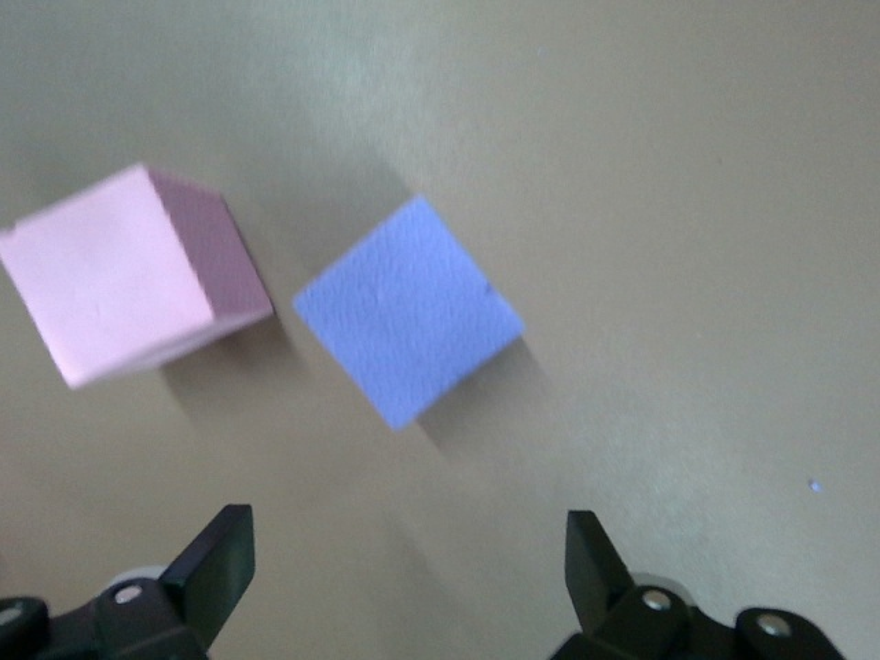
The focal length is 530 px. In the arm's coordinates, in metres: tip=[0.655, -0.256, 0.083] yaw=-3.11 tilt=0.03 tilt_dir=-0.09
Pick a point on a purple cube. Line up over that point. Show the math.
Purple cube: at (409, 308)
Where the gripper would land: (428, 451)
Gap right in the picture ≈ -0.002 m
Gap up in the picture ≈ 0.069 m
Picture right, in the arm's axes = (cos(yaw), sin(yaw)) = (cos(-3.11), sin(-3.11)) = (-1.000, -0.032)
Picture up, in the arm's axes = (-sin(yaw), cos(yaw)) = (0.032, -1.000)
Move = gap right × picture right + gap up × picture up = -0.002 × (-1.000, -0.032) + 0.069 × (0.032, -1.000) = (0.004, -0.069) m
Goal = tip + move = (0.655, -0.256) + (0.004, -0.069) = (0.659, -0.325) m
Distance to move = √(0.004² + (-0.069)²) = 0.069 m
Lined up already (within 0.02 m)? 0.069 ≥ 0.02, so no
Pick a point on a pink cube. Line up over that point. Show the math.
Pink cube: at (131, 268)
Where the gripper would land: (428, 451)
Gap right in the picture ≈ -0.100 m
Gap up in the picture ≈ 0.085 m
Picture right, in the arm's axes = (cos(yaw), sin(yaw)) = (cos(-3.11), sin(-3.11)) = (-1.000, -0.032)
Picture up, in the arm's axes = (-sin(yaw), cos(yaw)) = (0.032, -1.000)
Move = gap right × picture right + gap up × picture up = -0.100 × (-1.000, -0.032) + 0.085 × (0.032, -1.000) = (0.103, -0.082) m
Goal = tip + move = (0.655, -0.256) + (0.103, -0.082) = (0.758, -0.338) m
Distance to move = √(0.103² + (-0.082)²) = 0.132 m
Lined up already (within 0.02 m)? 0.132 ≥ 0.02, so no
